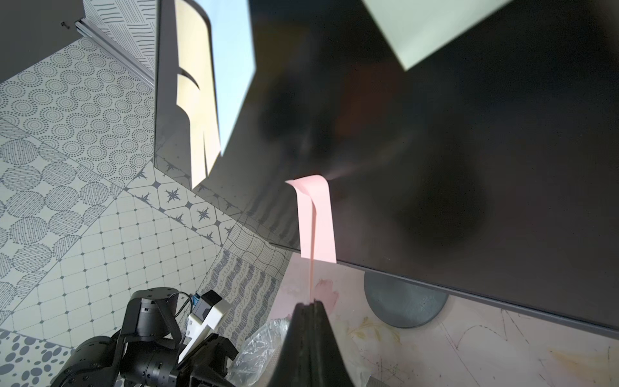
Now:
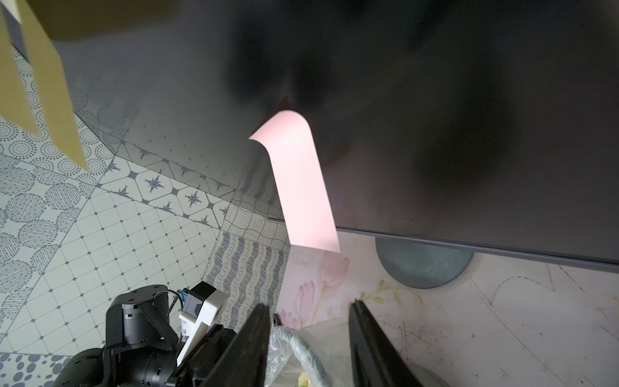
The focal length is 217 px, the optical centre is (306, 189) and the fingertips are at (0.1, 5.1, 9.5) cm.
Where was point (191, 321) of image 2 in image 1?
[197, 323]
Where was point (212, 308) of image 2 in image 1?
[218, 314]
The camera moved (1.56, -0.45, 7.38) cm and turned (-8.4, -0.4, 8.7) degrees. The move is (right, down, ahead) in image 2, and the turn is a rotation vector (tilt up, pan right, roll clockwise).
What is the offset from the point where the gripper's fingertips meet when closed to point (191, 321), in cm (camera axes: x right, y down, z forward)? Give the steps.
In image 1: (197, 323)
Lens distortion: small
Without the rotation = (197, 323) rotated by (8.4, 0.4, -8.7) degrees = (225, 295)
Parallax in x = 225 − 191 = 34 px
Pixels from centre = 225 − 306 = -81 px
Depth = (focal length × move right − pixels from centre × move ahead) / parallax = (217 × 1.56 − (-81) × 7.38) / 34 = (338.52 − (-597.78)) / 34 = 936.3 / 34 = 27.5 cm
Right of the camera ≈ -14.6 cm
Down from the camera ≈ 15.6 cm
From the fingertips = (right, down, depth) − fingertips = (-14.6, 15.6, 27.5) − (0.1, 5.1, 9.5) = (-14.7, 10.5, 18.0) cm
Would closing now pinch that exact spot? no
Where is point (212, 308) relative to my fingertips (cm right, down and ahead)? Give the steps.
In image 1: (218, 314)
Lens distortion: small
Without the rotation = (218, 314) rotated by (8.4, 0.4, -8.7) degrees = (242, 285)
Parallax in x = 242 − 212 = 30 px
Pixels from centre = 242 − 306 = -64 px
Depth = (focal length × move right − pixels from centre × move ahead) / parallax = (217 × 1.56 − (-64) × 7.38) / 30 = (338.52 − (-472.32)) / 30 = 810.84 / 30 = 27.0 cm
Right of the camera ≈ -11.7 cm
Down from the camera ≈ 13.8 cm
From the fingertips = (right, down, depth) − fingertips = (-11.7, 13.8, 27.0) − (0.1, 5.1, 9.5) = (-11.8, 8.7, 17.5) cm
Would closing now pinch that exact spot? no
